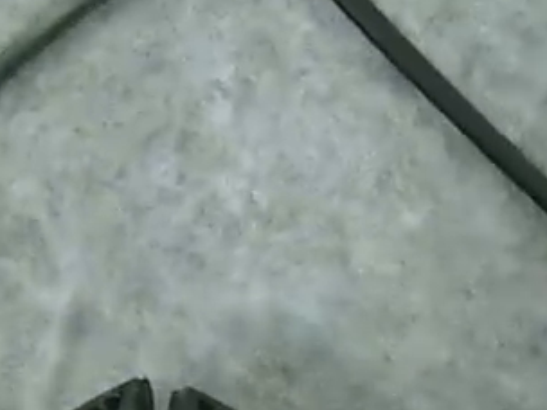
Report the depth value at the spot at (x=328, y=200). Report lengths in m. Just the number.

0.164

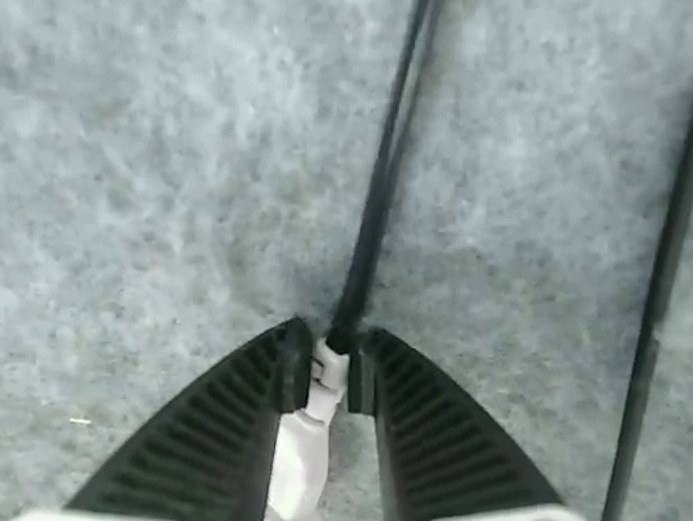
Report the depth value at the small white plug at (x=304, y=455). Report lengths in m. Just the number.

0.127

